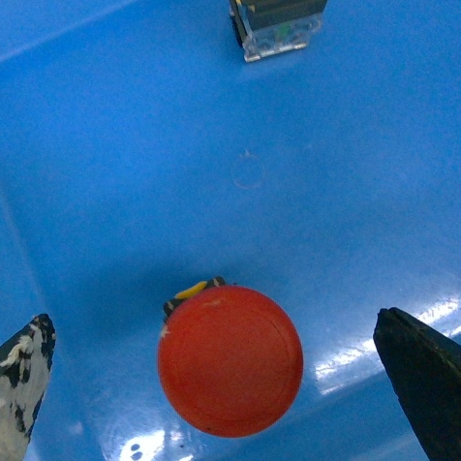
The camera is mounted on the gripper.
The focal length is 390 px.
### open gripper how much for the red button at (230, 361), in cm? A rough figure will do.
4 cm

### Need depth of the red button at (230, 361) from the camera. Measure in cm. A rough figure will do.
10 cm

